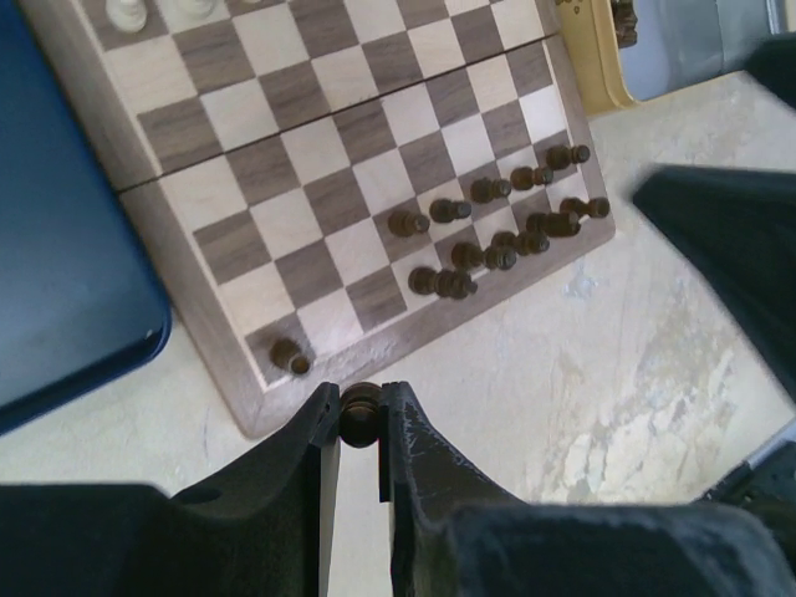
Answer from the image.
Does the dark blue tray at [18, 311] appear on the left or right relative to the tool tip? Left.
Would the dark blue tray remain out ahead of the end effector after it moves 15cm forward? No.
